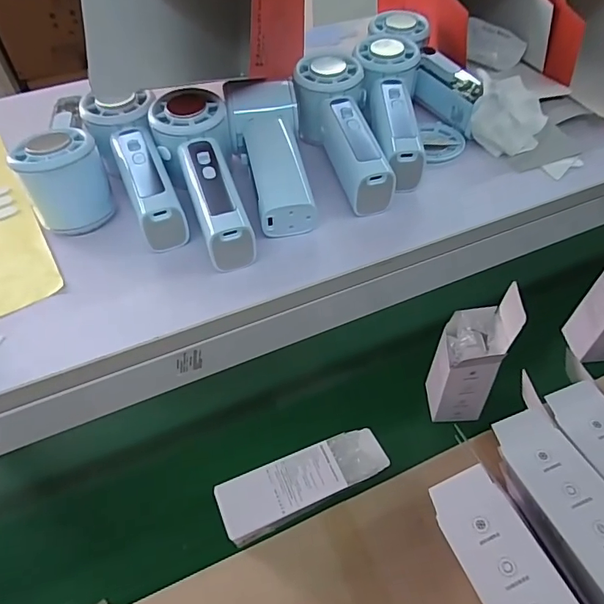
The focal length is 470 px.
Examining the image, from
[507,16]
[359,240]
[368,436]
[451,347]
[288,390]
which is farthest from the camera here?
[288,390]

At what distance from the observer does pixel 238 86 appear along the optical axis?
15.05 inches

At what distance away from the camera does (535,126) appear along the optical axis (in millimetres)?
409

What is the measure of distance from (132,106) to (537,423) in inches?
19.95

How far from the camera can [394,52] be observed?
1.329 ft

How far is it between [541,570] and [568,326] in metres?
0.499

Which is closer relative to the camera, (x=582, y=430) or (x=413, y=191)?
(x=413, y=191)

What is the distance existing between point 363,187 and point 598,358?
645 millimetres

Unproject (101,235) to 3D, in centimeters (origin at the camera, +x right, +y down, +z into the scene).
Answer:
(-15.4, -5.2, 36.4)

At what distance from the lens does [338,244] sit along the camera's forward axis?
35.5 centimetres

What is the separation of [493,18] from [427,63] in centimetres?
13.4

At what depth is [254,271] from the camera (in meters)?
0.348

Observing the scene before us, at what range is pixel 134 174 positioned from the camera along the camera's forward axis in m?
0.336

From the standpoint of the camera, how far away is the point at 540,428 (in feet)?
1.696

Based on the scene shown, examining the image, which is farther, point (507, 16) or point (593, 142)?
point (507, 16)

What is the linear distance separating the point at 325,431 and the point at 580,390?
475 millimetres

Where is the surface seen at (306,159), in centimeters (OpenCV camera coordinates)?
(0.4, -12.2, 40.7)

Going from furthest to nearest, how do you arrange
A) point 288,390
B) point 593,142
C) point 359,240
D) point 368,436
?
point 288,390 → point 368,436 → point 593,142 → point 359,240

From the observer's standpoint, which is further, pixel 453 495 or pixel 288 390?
pixel 288 390

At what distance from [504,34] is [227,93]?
298 millimetres

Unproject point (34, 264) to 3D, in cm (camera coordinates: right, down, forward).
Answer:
(-19.1, -2.7, 33.8)

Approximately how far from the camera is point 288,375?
0.921 metres

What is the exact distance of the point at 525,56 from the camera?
0.471 metres
